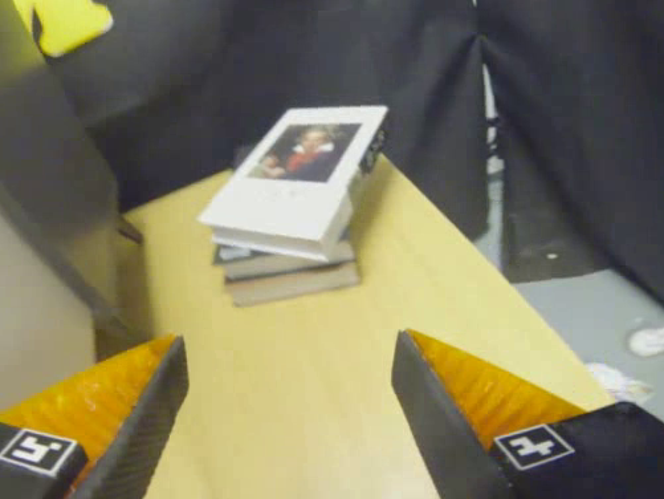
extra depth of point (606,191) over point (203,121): 15.6 cm
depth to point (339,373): 40.0 cm
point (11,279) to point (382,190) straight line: 46.1 cm
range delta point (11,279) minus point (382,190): -29.2 cm
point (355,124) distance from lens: 51.1 cm
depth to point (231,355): 44.7 cm
